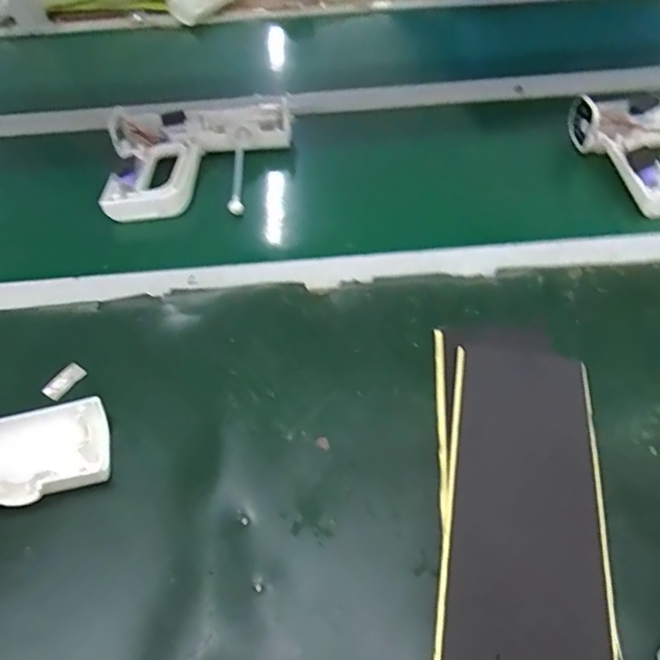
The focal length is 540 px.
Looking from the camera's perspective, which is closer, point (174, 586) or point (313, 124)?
point (174, 586)

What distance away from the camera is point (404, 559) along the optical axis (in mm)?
347

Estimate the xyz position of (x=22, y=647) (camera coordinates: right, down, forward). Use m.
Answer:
(-0.186, 0.192, 0.322)

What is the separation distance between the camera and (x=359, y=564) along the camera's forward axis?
0.34m

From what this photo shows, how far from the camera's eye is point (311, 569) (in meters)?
0.34

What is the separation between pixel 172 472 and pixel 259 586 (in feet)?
0.35

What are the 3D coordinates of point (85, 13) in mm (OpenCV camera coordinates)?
(-465, -602, 1041)

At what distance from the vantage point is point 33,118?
29.78 inches

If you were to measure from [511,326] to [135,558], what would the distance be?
340mm

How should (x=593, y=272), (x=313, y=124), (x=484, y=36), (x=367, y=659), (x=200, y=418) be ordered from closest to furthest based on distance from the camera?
(x=367, y=659) → (x=200, y=418) → (x=593, y=272) → (x=313, y=124) → (x=484, y=36)

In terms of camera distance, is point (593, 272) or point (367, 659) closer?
point (367, 659)

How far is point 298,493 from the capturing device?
1.238 ft

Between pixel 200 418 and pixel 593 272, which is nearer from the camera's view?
pixel 200 418

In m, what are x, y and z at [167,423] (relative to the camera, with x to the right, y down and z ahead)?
(-0.128, 0.074, 0.425)

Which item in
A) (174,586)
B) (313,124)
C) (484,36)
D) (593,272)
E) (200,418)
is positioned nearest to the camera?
(174,586)

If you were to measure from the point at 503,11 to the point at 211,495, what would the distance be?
3.334 feet

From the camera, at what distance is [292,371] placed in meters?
0.45

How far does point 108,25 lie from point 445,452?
41.82 inches

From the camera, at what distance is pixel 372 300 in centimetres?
48.9

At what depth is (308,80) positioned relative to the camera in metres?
1.06

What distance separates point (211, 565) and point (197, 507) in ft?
0.14

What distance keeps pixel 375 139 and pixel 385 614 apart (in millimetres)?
730

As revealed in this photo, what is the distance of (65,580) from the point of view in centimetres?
34.7
